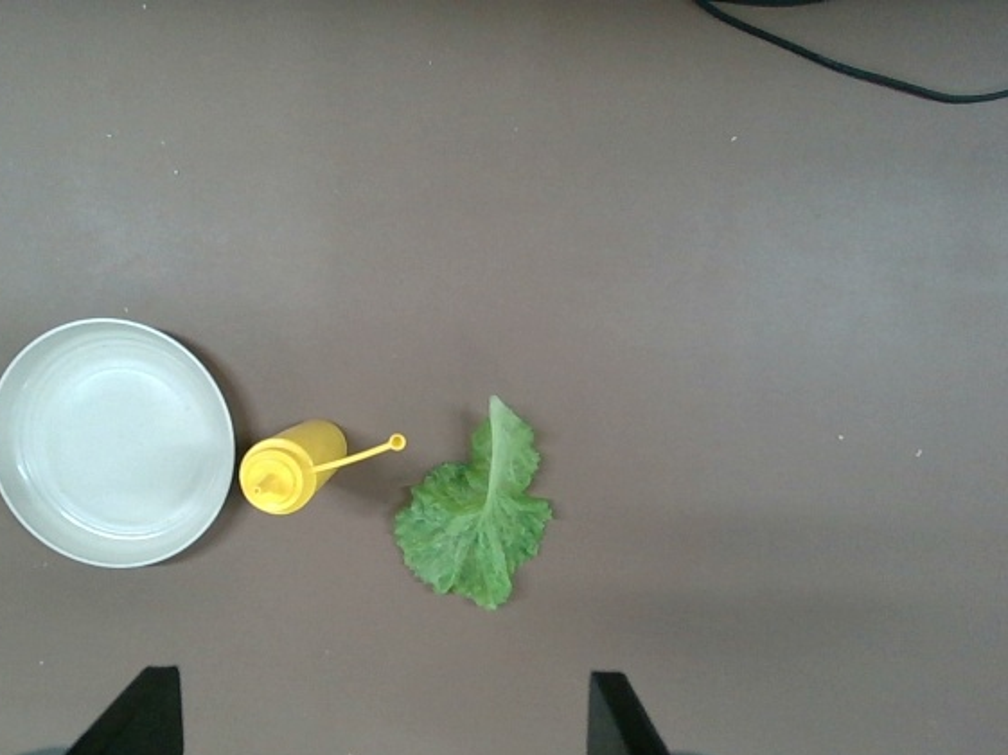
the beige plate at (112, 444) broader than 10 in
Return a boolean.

False

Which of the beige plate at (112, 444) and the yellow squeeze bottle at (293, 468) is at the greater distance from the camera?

beige plate

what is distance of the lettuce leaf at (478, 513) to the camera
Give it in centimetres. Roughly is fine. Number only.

54

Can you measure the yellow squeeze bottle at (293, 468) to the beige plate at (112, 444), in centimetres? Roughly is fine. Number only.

24

